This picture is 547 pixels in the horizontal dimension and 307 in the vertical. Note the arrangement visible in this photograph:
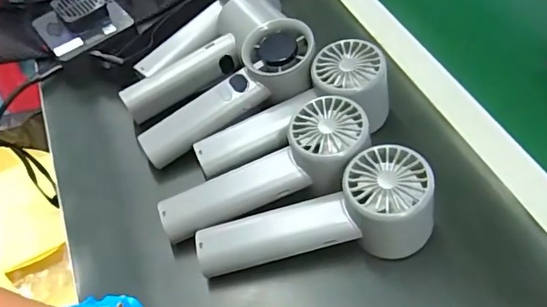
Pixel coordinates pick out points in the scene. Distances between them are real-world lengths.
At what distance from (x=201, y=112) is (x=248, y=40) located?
0.222 ft

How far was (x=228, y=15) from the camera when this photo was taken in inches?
17.38

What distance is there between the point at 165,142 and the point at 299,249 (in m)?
0.14

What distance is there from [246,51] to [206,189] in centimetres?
11.6

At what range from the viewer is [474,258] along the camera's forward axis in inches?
12.77

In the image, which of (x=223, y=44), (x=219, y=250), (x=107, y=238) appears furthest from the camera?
(x=223, y=44)

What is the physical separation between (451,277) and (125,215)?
0.780ft

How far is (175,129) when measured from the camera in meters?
0.39

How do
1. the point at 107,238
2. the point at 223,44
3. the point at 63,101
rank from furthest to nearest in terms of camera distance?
the point at 63,101 > the point at 223,44 > the point at 107,238

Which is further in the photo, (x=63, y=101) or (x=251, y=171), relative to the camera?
(x=63, y=101)

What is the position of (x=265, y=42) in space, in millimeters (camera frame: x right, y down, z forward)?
(-6, -88, 394)

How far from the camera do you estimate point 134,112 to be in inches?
16.45

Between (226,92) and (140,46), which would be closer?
(226,92)

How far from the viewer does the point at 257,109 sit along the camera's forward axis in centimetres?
39.1

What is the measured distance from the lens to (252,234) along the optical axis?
32.8cm

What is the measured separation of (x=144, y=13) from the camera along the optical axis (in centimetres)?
51.6

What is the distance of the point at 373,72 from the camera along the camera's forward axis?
0.36m

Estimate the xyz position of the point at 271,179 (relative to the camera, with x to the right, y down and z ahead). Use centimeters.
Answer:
(-0.1, 1.9, 34.9)

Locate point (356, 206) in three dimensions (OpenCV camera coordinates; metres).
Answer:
(0.050, 0.032, 0.300)

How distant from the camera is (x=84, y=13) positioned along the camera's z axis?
46.7cm

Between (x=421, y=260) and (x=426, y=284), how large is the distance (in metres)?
0.02

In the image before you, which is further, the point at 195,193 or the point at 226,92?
the point at 226,92

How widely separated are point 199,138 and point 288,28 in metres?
0.11
